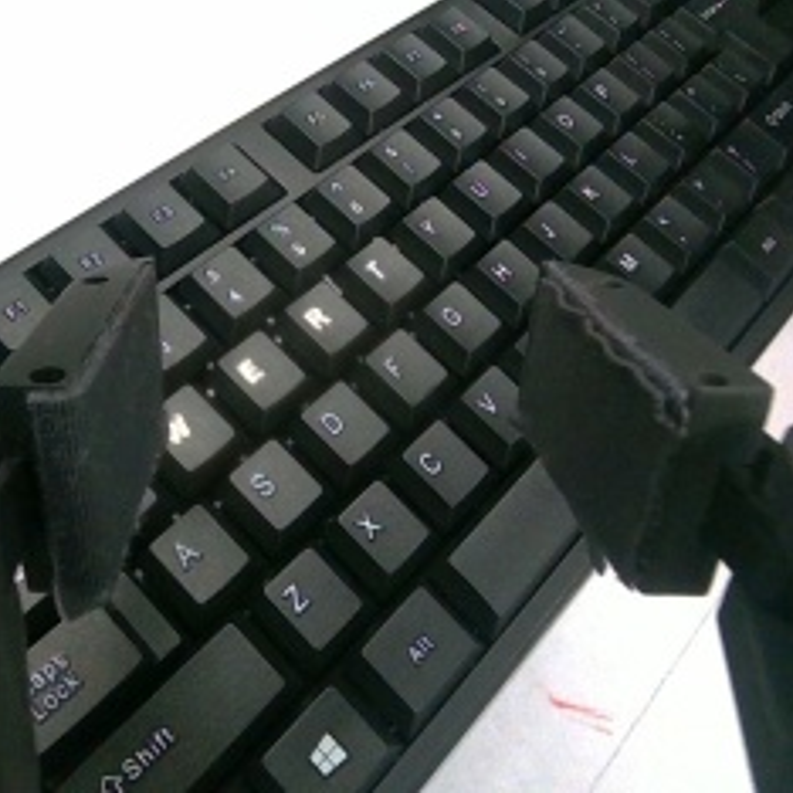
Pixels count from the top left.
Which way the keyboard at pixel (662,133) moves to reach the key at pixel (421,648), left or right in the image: left.
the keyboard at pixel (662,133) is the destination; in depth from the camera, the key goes farther
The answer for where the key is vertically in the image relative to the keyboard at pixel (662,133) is down.
